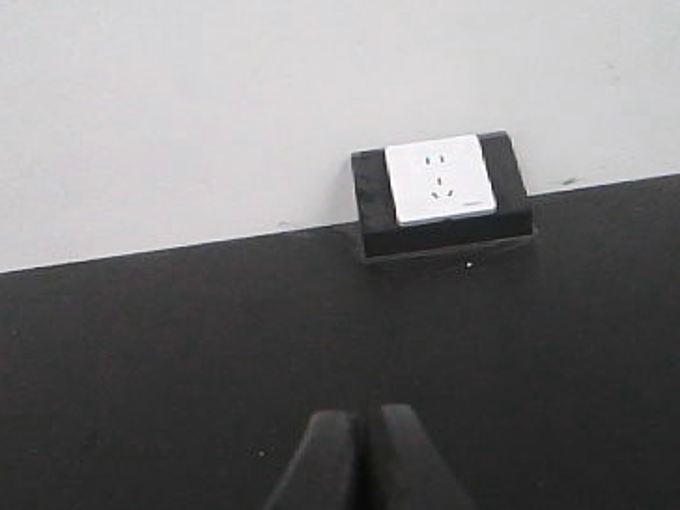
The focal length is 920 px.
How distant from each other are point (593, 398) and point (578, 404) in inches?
0.43

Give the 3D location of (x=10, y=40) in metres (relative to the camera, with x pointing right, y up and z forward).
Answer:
(-0.274, 0.179, 0.773)

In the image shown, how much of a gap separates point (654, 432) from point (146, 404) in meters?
0.32

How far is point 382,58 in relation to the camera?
0.80 metres

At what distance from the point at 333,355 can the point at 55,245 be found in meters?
0.34

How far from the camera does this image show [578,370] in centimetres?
57.7

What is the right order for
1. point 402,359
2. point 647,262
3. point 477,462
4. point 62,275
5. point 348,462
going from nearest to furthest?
point 348,462, point 477,462, point 402,359, point 647,262, point 62,275

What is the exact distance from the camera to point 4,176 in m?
0.82

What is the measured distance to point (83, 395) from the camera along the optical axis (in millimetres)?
633

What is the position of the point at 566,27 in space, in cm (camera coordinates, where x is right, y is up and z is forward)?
(19.6, 19.7, 79.2)

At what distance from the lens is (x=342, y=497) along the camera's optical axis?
9.2 centimetres

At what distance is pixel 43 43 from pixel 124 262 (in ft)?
0.66

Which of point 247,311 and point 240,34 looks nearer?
point 247,311

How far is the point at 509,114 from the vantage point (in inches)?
32.42

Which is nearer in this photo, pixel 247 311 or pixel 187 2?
pixel 247 311

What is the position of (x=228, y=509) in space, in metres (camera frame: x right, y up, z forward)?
(-0.060, -0.137, 0.502)

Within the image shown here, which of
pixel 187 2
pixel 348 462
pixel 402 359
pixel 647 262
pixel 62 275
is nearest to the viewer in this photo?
pixel 348 462

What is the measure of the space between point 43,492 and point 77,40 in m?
0.40

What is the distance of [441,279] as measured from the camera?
0.72 m

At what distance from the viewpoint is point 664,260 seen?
0.70 meters

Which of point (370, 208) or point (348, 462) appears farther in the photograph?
point (370, 208)

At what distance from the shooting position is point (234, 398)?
60.2cm

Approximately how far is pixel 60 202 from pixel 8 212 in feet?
0.15
